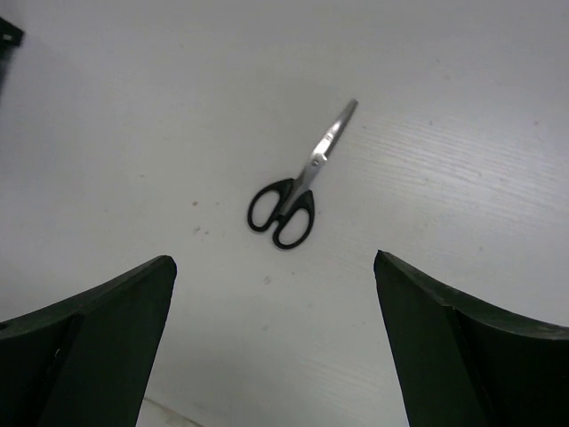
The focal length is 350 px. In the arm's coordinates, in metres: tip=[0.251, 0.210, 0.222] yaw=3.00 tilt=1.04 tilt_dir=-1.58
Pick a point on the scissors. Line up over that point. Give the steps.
Scissors: at (295, 196)
Where the gripper would land: (326, 266)
Gap right in the image ~ -0.027 m
Gap up in the image ~ 0.066 m
Image right, in the arm's axes = (cos(yaw), sin(yaw)) = (cos(3.00), sin(3.00)) = (-0.990, 0.141)
Image up, in the arm's axes = (-sin(yaw), cos(yaw)) = (-0.141, -0.990)
Move = gap right * image right + gap up * image up = -0.027 * (-0.990, 0.141) + 0.066 * (-0.141, -0.990) = (0.017, -0.069) m
New position = tip + move = (0.251, 0.210) + (0.017, -0.069) = (0.268, 0.141) m
Length of the move = sqrt(0.017**2 + (-0.069)**2) = 0.071 m
Lined up before moving (within 0.02 m)? 0.071 >= 0.02, so no
